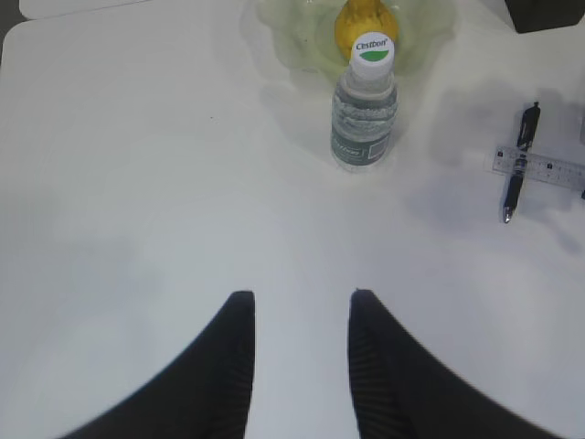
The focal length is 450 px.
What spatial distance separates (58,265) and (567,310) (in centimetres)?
51.5

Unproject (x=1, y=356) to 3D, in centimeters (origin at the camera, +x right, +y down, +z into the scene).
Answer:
(-29.5, 15.3, 45.8)

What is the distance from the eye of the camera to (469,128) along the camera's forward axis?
1.641 feet

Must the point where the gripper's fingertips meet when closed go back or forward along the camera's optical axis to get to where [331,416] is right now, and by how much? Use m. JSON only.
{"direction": "forward", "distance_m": 0.294}

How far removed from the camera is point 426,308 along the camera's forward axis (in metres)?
0.440

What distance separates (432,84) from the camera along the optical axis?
1.716 feet

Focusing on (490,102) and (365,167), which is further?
(490,102)

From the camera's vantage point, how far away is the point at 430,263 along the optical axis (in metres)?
0.454

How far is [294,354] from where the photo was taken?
0.435m

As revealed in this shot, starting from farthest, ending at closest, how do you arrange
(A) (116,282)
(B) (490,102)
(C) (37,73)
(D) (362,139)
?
1. (C) (37,73)
2. (B) (490,102)
3. (A) (116,282)
4. (D) (362,139)

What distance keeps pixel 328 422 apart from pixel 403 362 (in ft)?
1.221

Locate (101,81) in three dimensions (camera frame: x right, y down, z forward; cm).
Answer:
(-23.7, -15.3, 56.3)

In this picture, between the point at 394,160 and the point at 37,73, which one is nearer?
the point at 394,160

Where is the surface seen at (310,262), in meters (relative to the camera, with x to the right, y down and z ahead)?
(0.018, 0.059, 0.464)

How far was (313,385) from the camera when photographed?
1.394 feet

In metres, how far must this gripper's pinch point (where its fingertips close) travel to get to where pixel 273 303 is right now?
0.340

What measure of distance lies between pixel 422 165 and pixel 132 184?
32.4cm

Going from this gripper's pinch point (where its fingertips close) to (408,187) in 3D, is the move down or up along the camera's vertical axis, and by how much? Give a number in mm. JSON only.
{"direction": "up", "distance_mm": 51}

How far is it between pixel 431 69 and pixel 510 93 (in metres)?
0.091

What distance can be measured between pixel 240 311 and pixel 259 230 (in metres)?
0.379

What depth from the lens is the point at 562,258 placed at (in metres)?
0.445

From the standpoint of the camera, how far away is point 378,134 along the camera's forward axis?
1.347ft

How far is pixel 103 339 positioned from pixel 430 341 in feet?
1.058

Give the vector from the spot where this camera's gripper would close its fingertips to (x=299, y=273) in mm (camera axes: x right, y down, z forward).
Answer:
(5, 39, 341)

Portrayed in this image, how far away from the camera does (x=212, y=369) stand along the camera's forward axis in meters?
0.080

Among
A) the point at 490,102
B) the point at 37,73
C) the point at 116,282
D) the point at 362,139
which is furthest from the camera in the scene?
the point at 37,73
